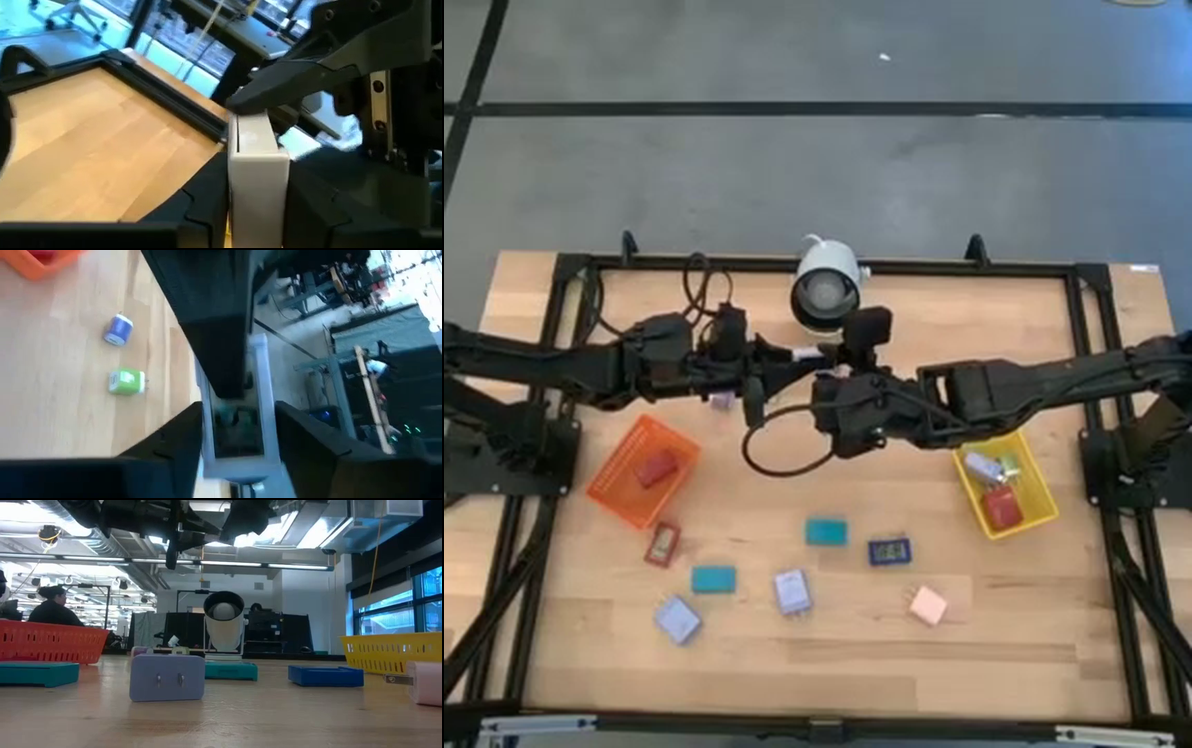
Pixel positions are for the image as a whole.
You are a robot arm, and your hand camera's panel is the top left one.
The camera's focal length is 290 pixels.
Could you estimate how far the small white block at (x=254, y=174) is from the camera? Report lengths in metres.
Approximately 0.081 metres

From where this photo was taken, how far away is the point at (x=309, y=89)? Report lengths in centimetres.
Approximately 11.4 centimetres

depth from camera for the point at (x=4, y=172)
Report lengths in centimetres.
Approximately 33.2 centimetres

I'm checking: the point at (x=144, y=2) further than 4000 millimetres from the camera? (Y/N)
N

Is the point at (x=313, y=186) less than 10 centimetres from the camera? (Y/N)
Y

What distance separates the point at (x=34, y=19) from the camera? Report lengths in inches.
Approximately 95.7 inches

